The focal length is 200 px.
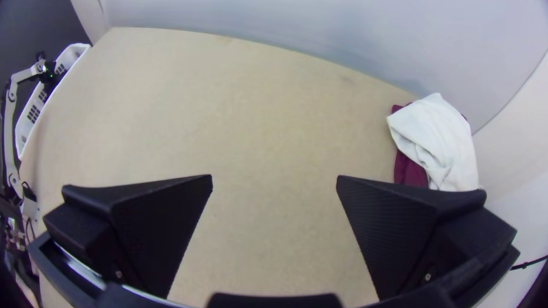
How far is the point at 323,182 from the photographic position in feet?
0.98

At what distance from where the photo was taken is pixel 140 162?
298mm

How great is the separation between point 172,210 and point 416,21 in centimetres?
56.1

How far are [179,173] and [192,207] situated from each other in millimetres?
238

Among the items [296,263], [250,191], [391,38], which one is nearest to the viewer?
[296,263]

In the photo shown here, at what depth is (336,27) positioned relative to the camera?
427mm

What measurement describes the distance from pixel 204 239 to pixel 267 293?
117 millimetres

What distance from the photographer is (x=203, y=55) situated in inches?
15.86

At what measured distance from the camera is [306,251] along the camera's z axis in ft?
0.85

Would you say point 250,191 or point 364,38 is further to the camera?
point 364,38

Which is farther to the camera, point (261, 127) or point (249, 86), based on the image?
point (249, 86)

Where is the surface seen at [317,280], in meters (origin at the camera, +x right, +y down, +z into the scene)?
(0.060, 0.183, 0.241)

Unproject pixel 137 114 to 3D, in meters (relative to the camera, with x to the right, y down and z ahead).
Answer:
(-0.279, -0.071, 0.335)

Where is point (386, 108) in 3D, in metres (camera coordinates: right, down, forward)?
(0.231, -0.087, 0.359)

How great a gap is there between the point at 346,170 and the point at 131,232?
0.30 meters

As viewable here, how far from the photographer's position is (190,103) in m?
0.35

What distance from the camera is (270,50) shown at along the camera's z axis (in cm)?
41.4

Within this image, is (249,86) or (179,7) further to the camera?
(179,7)

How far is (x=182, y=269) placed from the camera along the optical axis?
23.8 cm

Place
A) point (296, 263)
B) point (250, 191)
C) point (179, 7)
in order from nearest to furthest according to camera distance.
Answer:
point (296, 263)
point (250, 191)
point (179, 7)

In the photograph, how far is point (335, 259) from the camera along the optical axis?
253 mm

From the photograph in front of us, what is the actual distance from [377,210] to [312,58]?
41.4 centimetres

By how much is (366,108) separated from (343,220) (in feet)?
0.71
